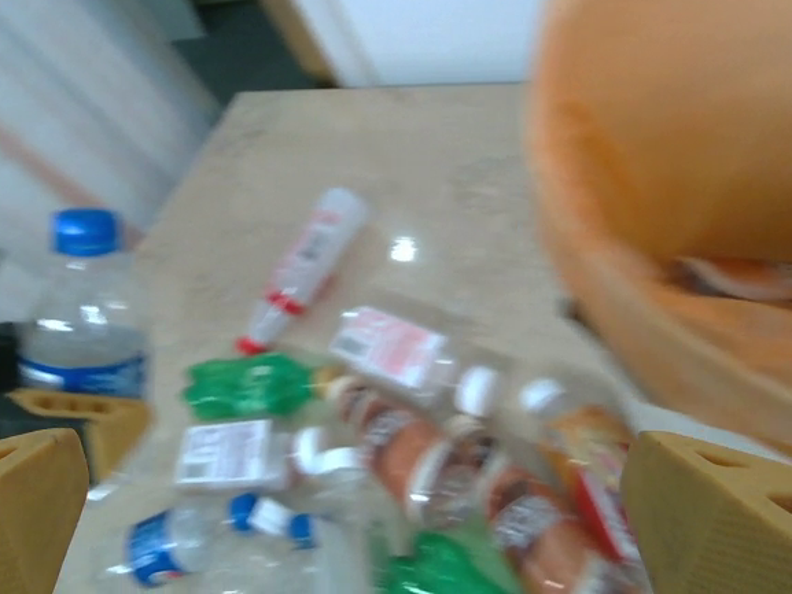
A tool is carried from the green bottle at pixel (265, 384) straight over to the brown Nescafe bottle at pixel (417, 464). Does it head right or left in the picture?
right

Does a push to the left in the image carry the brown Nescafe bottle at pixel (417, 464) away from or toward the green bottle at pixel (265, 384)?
toward

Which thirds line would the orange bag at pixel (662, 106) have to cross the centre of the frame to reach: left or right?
left

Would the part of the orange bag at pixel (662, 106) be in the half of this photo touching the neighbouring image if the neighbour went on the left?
no

